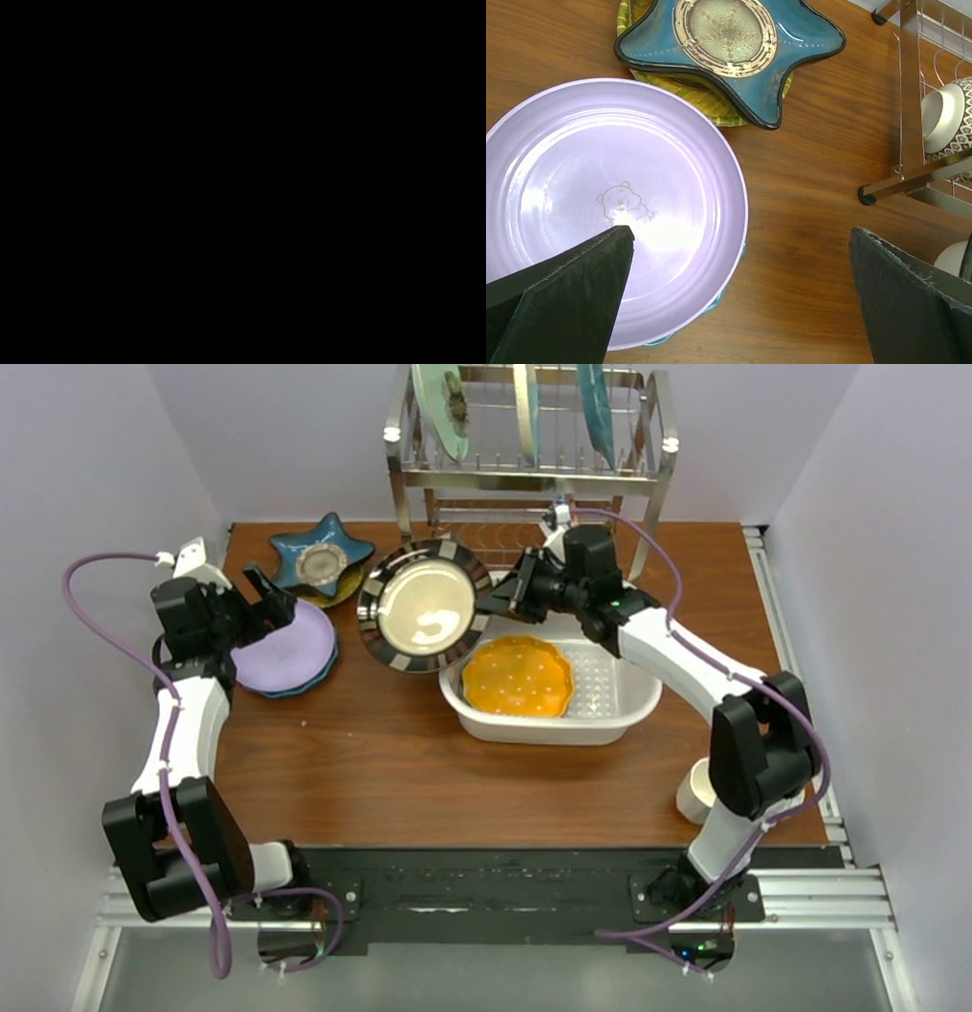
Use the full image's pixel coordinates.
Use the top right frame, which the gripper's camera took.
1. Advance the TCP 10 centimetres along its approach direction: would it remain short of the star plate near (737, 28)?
yes
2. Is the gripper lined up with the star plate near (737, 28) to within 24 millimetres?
no
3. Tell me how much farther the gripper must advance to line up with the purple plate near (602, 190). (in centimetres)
10.3 centimetres
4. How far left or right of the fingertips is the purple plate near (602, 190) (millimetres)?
113 millimetres to the left
